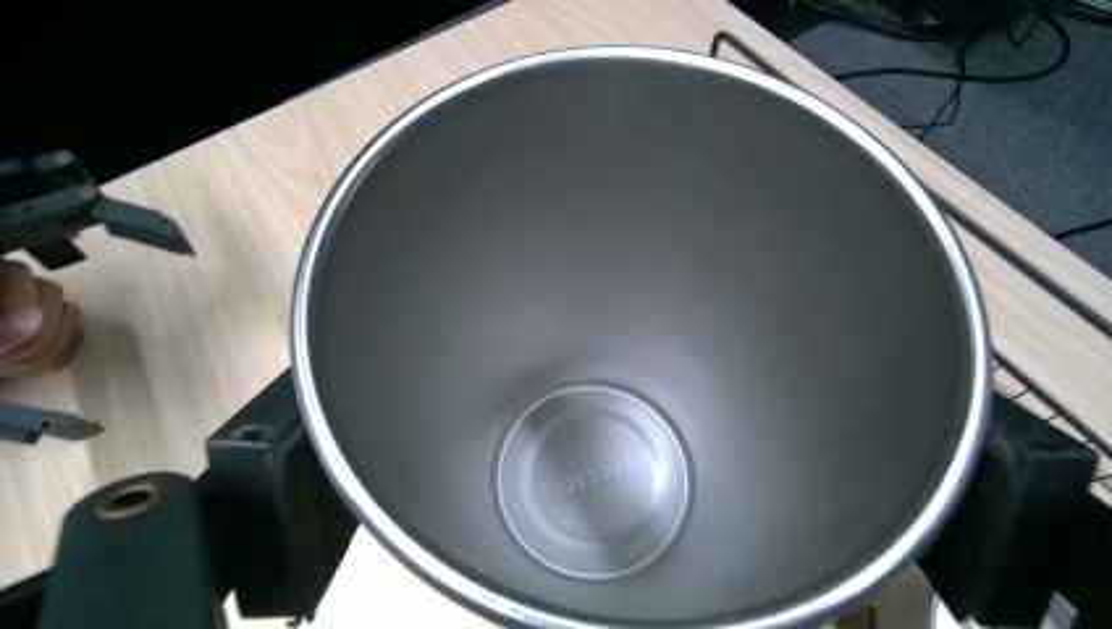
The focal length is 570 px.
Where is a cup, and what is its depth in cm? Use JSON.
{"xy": [641, 344], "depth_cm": 12.6}
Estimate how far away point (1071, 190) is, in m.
1.128
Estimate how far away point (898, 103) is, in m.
1.267
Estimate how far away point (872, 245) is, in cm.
7.3
